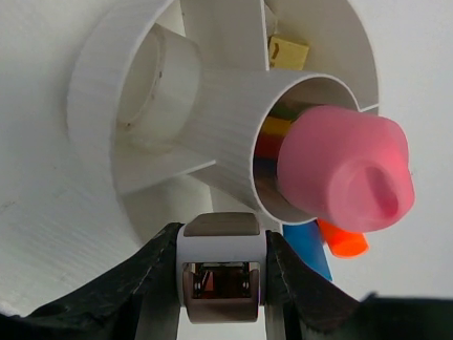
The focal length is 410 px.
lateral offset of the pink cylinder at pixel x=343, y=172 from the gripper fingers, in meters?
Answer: Should be 0.039 m to the right.
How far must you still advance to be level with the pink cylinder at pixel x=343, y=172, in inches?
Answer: Looks like 0.3 in.
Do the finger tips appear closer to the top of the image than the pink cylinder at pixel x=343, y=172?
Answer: No.
